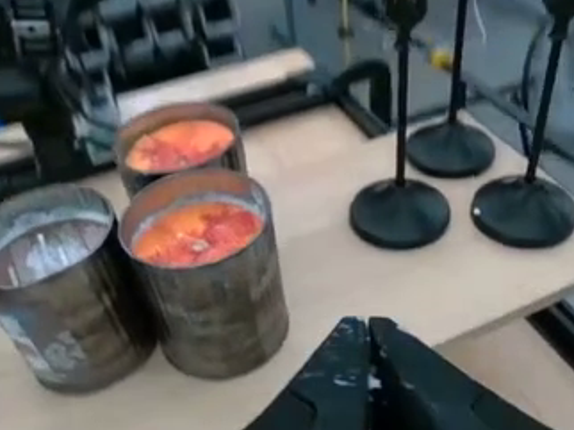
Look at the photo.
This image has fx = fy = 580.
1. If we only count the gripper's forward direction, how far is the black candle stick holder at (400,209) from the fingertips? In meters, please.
0.275
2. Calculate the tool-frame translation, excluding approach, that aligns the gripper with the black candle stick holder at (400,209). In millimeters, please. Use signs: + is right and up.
[51, -60]
